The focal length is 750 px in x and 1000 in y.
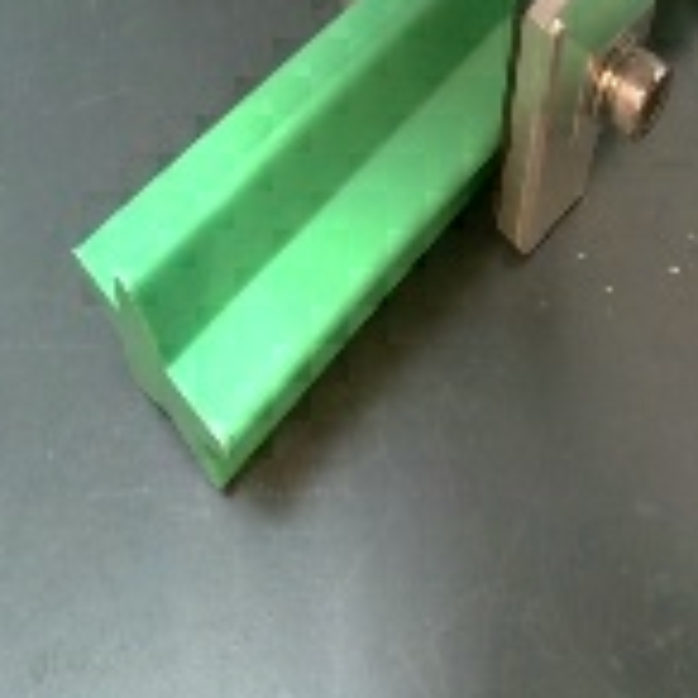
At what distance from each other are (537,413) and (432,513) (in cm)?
2.3

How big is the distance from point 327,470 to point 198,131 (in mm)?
65

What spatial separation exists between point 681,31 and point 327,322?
0.353 ft

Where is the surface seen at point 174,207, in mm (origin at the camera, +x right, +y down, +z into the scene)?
(-24, -15, 106)

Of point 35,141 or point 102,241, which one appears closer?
point 102,241

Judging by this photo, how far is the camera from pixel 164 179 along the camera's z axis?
0.356 feet

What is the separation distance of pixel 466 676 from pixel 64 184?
0.342 feet

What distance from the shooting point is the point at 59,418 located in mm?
131

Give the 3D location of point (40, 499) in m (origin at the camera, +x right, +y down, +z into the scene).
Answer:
(-0.049, 0.018, 0.126)

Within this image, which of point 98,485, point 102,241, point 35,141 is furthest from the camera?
point 35,141

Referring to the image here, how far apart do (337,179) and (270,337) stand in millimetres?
23

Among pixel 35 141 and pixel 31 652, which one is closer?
pixel 31 652

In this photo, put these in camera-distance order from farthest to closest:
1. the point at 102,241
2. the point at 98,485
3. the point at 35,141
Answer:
the point at 35,141 > the point at 98,485 > the point at 102,241

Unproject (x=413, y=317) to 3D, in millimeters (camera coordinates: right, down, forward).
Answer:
(12, -4, 135)

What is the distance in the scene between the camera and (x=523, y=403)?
0.127 meters

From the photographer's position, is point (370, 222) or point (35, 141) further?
point (35, 141)

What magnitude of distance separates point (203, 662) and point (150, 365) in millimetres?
33

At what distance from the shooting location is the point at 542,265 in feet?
0.454

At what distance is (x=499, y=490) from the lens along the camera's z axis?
0.121 m

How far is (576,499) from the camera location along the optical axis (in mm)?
120

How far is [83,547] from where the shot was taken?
0.400 feet

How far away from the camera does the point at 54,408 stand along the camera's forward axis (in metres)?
0.132

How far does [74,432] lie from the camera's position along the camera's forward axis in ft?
0.427
